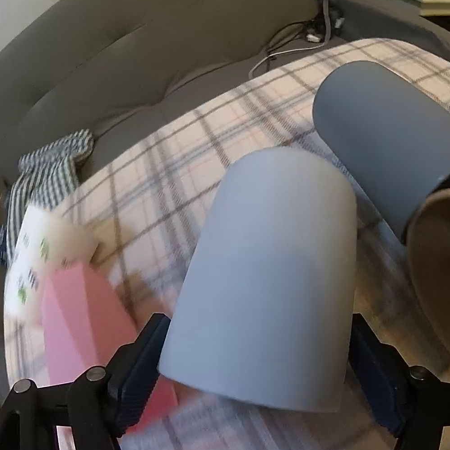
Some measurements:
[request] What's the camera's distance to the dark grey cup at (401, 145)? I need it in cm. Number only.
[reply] 10.6
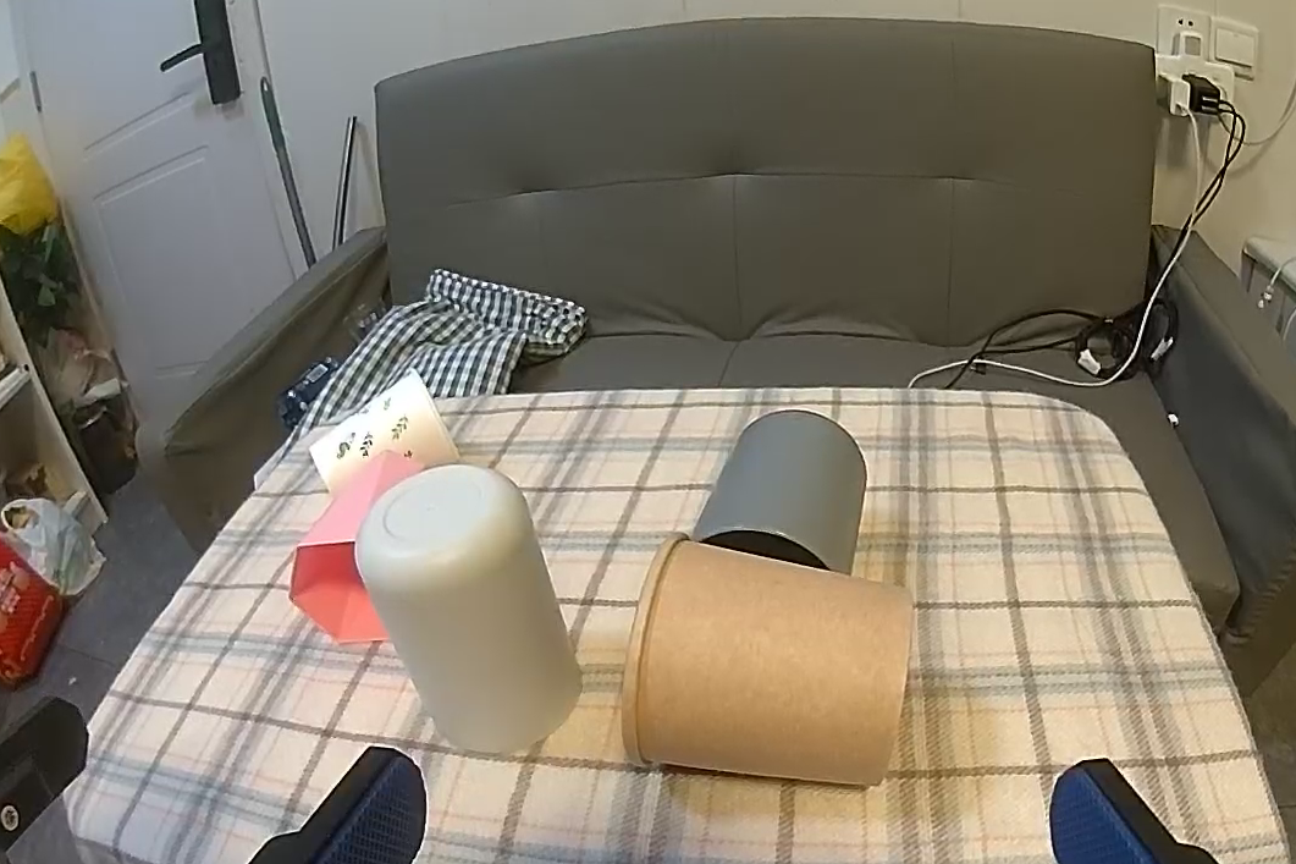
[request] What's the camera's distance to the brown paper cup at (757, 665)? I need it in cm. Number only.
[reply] 23.4
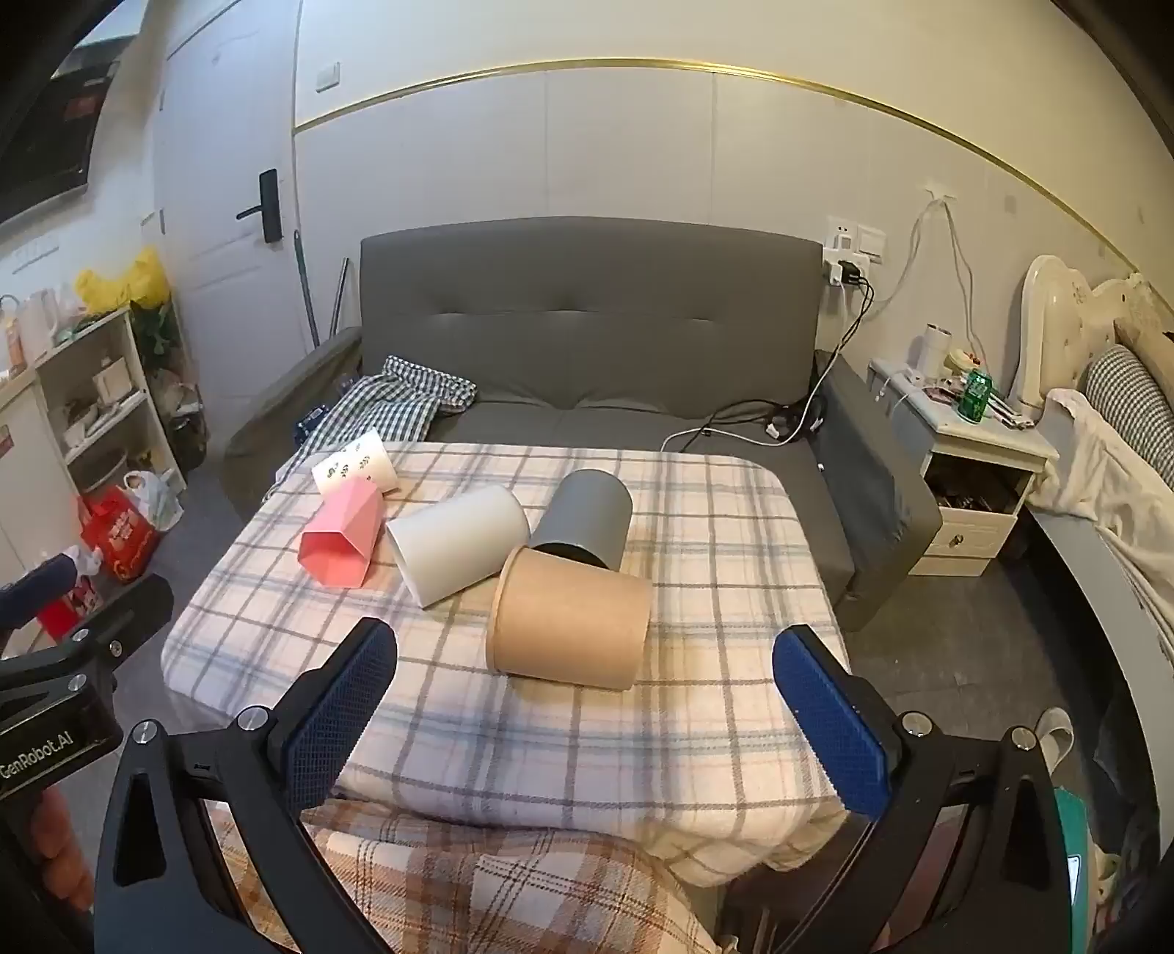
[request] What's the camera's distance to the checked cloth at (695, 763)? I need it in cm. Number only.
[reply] 23.6
